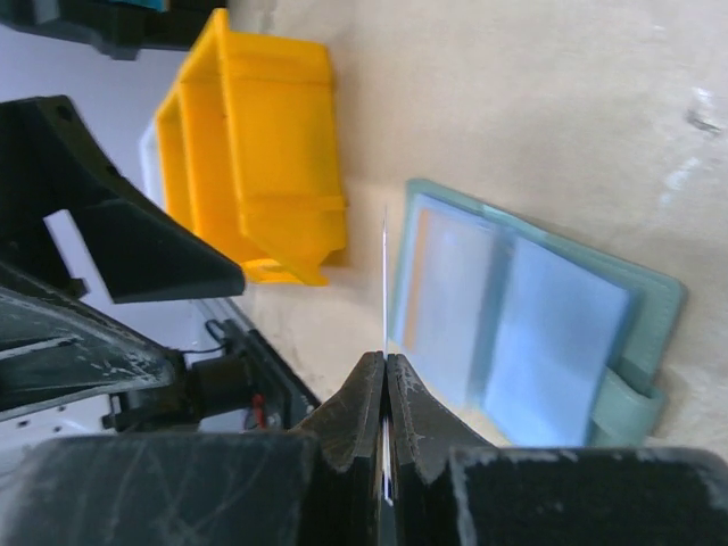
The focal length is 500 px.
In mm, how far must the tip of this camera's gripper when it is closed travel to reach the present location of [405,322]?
148

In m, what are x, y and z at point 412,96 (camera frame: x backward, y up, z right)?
(-0.278, 0.100, 0.028)

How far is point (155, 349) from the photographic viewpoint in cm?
17.7

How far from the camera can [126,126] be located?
0.687 m

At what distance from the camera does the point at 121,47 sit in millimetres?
490

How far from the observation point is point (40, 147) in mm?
227

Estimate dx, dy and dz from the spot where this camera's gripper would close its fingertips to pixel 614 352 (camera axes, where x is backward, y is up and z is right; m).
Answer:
(-0.030, -0.001, 0.086)

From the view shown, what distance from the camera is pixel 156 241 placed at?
9.25 inches

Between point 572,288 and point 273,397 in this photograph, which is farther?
point 273,397

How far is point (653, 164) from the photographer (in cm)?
16.6

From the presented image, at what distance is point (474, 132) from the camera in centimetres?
23.9

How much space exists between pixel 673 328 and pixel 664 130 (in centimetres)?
6.8

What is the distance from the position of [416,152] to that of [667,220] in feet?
0.480

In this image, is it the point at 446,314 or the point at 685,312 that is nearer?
the point at 685,312

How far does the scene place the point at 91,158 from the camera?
0.233 metres

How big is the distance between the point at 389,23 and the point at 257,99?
95 millimetres

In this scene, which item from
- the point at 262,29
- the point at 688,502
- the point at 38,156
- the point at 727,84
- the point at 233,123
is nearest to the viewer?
the point at 688,502

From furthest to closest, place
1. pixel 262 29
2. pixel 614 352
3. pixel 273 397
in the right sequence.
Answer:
pixel 273 397 > pixel 262 29 > pixel 614 352

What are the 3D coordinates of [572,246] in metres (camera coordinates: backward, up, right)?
(-0.197, 0.011, 0.085)

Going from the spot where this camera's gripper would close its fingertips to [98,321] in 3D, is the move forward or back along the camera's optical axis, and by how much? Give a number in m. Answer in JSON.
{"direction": "forward", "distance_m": 0.026}

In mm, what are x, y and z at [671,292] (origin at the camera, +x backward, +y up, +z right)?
(-165, -7, 107)

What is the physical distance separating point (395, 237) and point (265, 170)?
0.094 meters

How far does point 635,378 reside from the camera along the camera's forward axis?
0.175 m

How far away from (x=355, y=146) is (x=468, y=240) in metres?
0.130

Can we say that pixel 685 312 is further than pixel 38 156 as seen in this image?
No

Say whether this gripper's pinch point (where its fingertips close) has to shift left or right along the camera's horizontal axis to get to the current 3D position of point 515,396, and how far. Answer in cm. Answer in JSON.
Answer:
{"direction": "right", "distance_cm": 6.3}

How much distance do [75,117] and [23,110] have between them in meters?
0.020
